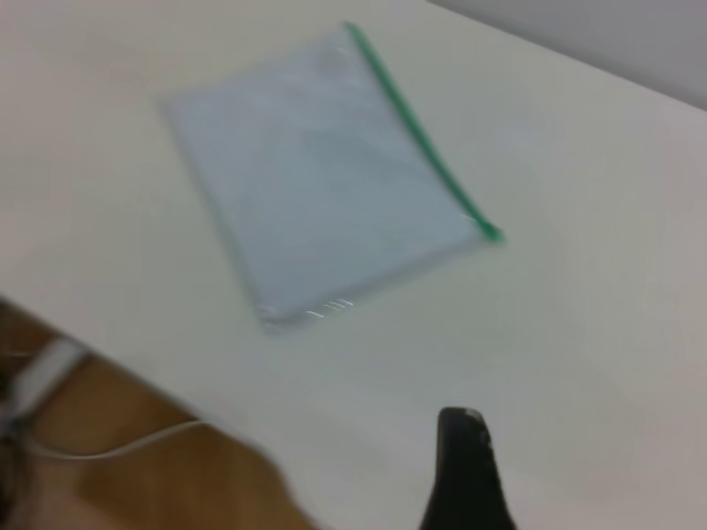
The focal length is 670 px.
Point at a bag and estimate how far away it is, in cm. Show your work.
Pixel: (322, 178)
Opposite edges: (215, 221), (420, 130)
Size in pixels = sqrt((420 - 215)**2 + (221 - 130)**2) = 224 px
True size ~ 23.8 cm
Depth = focal length * true size / size in pixels = 670 * 23.8 / 224 = 71.2 cm
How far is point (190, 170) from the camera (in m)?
0.671
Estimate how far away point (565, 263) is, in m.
0.627
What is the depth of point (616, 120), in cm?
73.1
